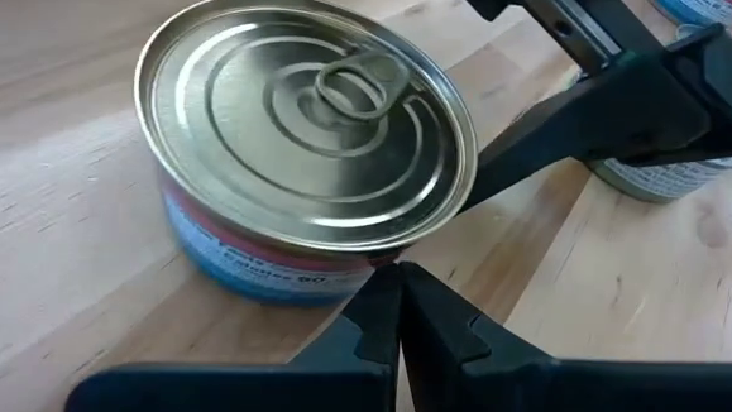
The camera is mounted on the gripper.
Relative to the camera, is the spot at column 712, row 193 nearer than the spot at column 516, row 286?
no
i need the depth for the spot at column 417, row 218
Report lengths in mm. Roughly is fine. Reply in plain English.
The spot at column 417, row 218 lies at roughly 96 mm from the camera.
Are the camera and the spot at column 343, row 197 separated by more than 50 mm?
yes
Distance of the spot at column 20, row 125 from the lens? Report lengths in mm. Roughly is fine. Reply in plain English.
The spot at column 20, row 125 lies at roughly 121 mm from the camera.
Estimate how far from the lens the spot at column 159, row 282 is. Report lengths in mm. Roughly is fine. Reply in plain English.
Relative to the camera, the spot at column 159, row 282 sits at a depth of 110 mm.
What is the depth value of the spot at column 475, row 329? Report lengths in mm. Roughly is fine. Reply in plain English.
In camera coordinates, the spot at column 475, row 329 has a depth of 68 mm.
